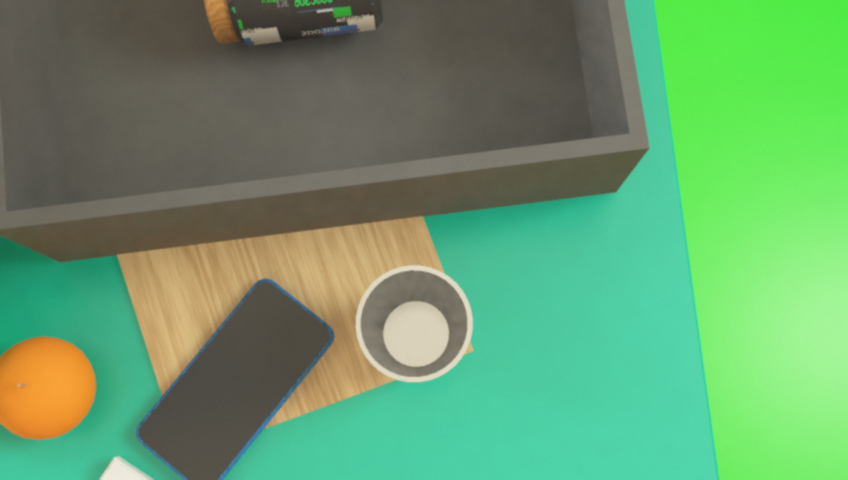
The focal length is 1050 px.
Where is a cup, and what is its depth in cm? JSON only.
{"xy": [414, 323], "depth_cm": 73.2}
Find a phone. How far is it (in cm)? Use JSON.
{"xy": [235, 384], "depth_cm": 72.2}
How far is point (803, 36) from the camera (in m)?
1.71
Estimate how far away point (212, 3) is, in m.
0.70
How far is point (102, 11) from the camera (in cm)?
78.0
